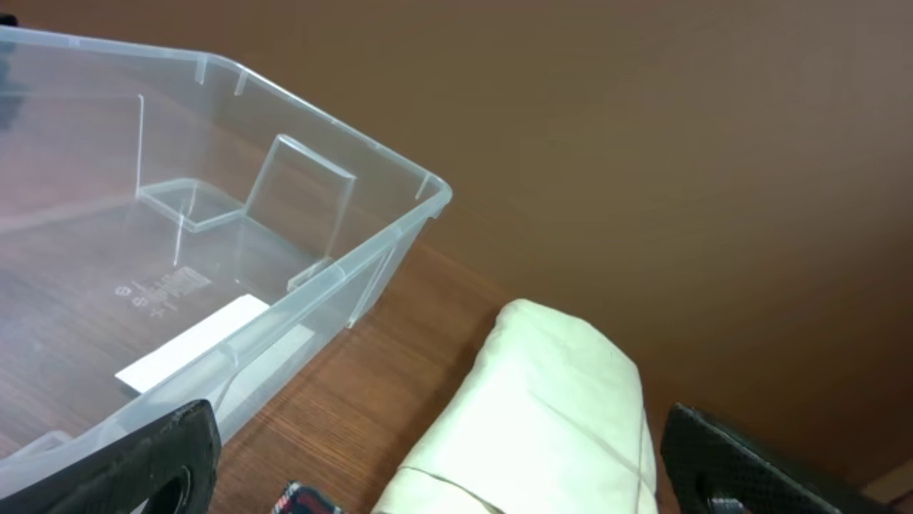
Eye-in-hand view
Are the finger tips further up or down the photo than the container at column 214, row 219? down
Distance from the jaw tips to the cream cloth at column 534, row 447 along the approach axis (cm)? 17.1 centimetres
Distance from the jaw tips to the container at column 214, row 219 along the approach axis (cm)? 34.2 centimetres
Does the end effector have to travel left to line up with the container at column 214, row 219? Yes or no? yes
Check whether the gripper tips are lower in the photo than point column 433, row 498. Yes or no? no
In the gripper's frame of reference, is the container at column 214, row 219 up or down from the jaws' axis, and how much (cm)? down: 8.0 centimetres
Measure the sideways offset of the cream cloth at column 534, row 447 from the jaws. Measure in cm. right: 5.7 centimetres
